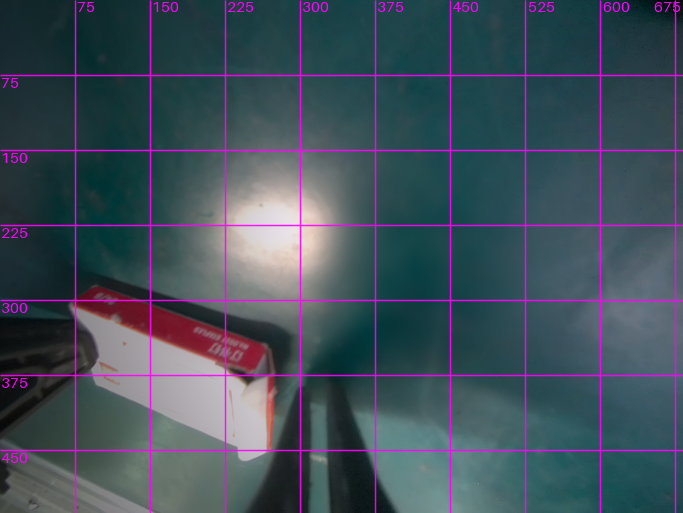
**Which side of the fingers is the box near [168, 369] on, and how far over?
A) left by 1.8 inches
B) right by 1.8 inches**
A

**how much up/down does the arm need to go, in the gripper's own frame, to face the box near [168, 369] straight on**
up by 0.4 inches

